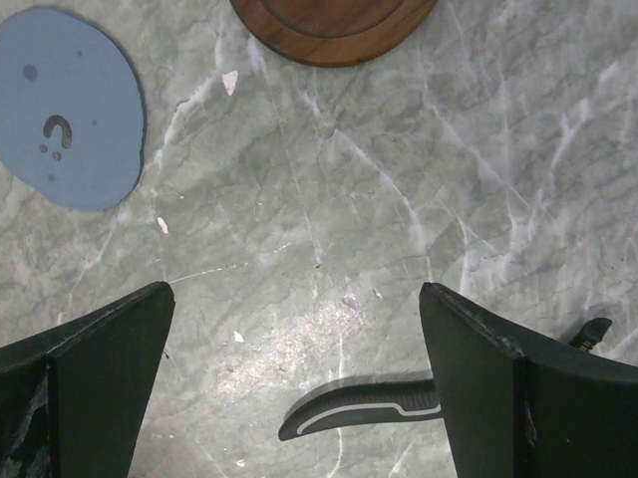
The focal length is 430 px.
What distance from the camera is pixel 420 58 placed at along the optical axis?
0.559ft

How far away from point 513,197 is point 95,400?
0.165m

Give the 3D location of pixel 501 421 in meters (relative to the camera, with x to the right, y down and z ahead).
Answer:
(0.036, 0.036, 0.086)

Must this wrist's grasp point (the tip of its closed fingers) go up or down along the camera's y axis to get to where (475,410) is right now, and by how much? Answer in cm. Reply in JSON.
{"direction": "down", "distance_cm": 2.2}

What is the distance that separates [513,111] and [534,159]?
0.022 metres

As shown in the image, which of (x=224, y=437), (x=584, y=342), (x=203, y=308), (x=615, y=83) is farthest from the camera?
(x=224, y=437)

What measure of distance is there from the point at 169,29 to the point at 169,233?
0.090 metres

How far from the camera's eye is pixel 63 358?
84 mm

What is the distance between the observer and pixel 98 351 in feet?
0.322

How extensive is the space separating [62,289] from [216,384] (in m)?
0.096

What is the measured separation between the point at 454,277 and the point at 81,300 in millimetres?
189

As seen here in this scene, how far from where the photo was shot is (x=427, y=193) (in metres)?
0.185

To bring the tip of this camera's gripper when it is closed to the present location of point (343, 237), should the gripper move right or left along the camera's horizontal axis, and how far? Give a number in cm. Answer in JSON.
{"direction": "right", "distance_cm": 1.9}

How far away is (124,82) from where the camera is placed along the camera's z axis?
0.613ft

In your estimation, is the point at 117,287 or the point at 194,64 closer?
the point at 194,64

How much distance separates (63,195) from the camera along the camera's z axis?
0.681 feet

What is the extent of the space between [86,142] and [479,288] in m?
0.192

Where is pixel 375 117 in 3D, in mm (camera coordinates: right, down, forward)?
(23, -51, 179)

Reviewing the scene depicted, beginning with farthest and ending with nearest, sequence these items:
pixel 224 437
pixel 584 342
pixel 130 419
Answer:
pixel 224 437
pixel 584 342
pixel 130 419

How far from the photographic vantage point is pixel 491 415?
0.091 m

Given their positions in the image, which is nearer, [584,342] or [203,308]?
[584,342]

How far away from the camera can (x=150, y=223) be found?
0.680 feet

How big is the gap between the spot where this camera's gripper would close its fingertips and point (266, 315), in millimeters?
69

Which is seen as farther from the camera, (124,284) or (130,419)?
(124,284)

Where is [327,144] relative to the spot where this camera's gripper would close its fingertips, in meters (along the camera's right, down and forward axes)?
(0.012, -0.058, 0.036)

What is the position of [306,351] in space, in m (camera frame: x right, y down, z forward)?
(-0.006, 0.056, 0.215)

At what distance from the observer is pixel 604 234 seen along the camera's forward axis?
180mm
